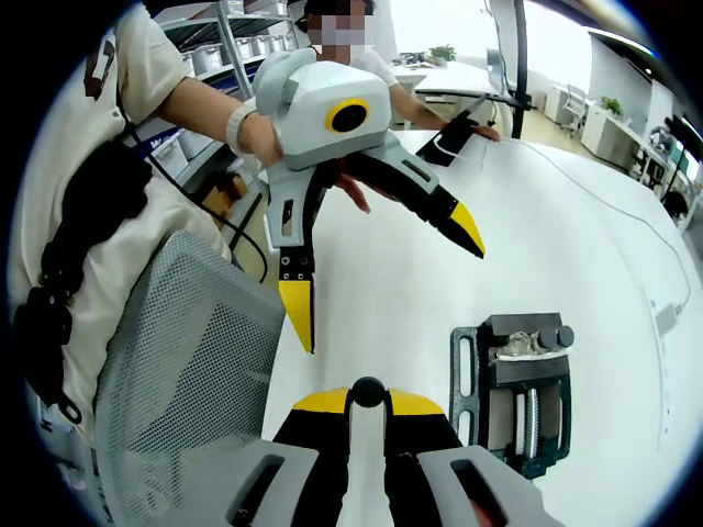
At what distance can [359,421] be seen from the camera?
0.602 feet

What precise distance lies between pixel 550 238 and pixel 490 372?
9.17 inches

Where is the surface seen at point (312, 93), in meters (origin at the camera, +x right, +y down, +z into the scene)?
(-0.026, -0.097, 0.092)

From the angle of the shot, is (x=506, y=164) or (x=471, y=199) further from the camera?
(x=506, y=164)

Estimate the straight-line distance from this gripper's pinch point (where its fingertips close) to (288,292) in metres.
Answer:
0.074

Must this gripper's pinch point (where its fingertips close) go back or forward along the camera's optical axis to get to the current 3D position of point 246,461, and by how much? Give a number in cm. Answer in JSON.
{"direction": "back", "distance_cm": 8.2}

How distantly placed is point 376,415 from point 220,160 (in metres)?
1.987

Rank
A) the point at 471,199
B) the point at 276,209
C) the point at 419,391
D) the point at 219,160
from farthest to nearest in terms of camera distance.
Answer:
the point at 219,160, the point at 471,199, the point at 419,391, the point at 276,209

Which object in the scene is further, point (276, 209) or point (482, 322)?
point (482, 322)

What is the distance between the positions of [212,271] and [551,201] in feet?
1.686

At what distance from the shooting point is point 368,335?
230 millimetres

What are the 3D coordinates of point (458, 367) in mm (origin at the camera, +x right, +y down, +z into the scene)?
(90, 82, 192)

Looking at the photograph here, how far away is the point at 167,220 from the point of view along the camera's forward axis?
16.4 centimetres

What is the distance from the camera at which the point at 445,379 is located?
19.2cm

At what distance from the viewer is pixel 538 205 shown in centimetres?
29.0

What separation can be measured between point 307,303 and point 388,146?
13.7 cm

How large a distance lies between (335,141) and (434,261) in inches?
7.24

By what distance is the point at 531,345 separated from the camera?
147mm

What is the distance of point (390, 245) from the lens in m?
0.290

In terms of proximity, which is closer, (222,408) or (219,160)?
(222,408)

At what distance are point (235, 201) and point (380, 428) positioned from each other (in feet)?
6.287

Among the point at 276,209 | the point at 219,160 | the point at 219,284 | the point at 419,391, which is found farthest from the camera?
the point at 219,160

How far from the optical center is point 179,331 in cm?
17.6

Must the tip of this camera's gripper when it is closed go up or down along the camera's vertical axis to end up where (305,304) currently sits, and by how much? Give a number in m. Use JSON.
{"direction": "up", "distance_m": 0.045}

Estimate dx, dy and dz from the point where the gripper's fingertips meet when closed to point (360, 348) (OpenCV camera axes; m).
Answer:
(-0.005, 0.008, 0.098)

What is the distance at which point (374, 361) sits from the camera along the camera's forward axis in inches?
8.41

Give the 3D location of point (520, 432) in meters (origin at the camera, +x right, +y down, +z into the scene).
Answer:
(0.130, 0.127, 0.127)
